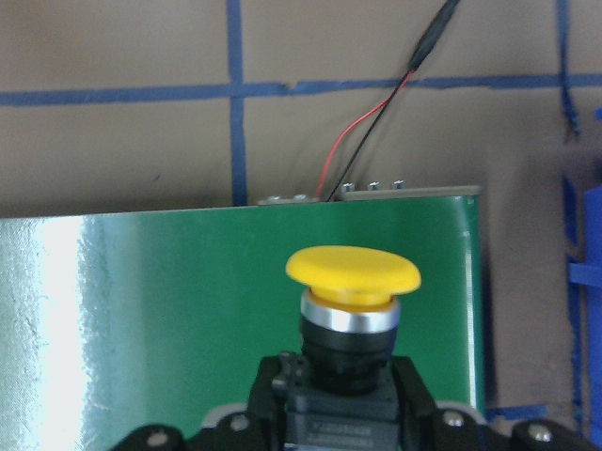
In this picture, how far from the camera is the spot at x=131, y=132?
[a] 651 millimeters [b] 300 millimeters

b

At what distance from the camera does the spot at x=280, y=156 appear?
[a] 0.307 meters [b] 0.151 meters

a

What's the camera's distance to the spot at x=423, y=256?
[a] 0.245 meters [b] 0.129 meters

a

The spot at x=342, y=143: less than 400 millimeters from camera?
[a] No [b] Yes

b

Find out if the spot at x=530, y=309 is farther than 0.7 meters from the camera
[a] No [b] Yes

a

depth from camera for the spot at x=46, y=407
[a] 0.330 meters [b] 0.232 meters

b

